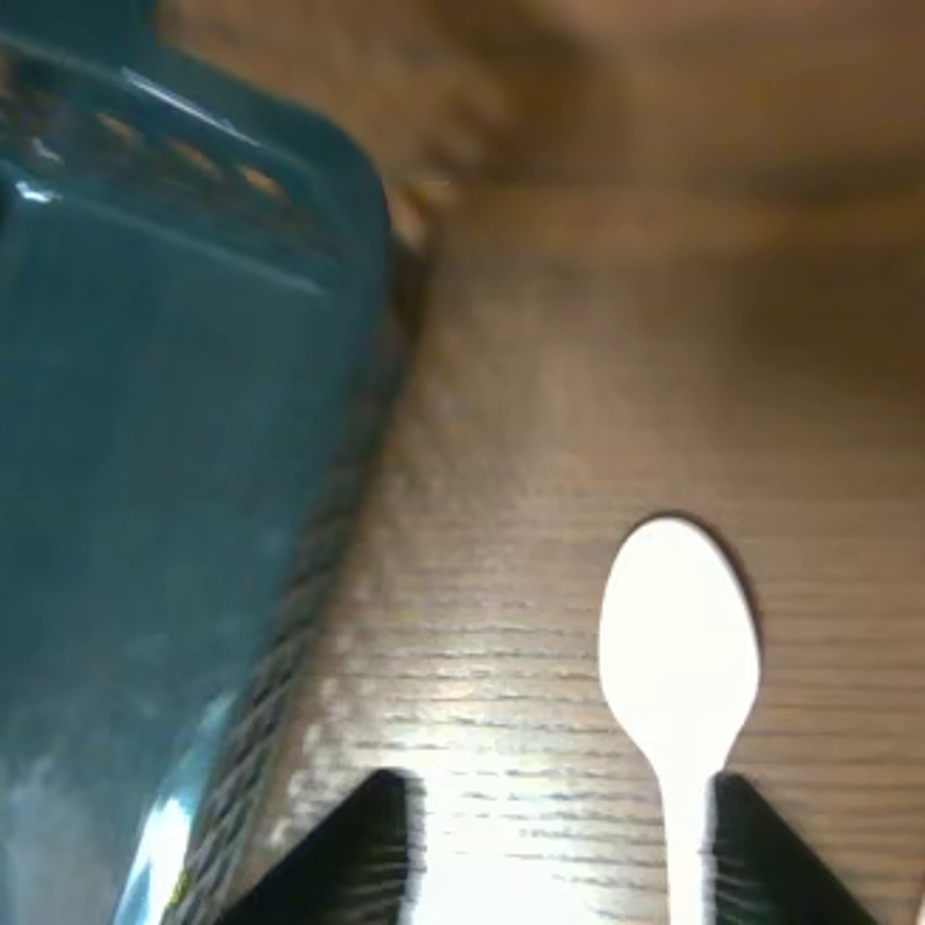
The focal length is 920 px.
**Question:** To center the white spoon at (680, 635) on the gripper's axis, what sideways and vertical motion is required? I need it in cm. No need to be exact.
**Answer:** 3 cm right and 4 cm down.

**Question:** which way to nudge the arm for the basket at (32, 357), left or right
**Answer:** Left.

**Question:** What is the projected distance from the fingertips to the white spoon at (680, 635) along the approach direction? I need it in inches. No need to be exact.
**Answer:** Roughly 4 in.

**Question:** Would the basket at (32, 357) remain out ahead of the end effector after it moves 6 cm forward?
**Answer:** Yes.

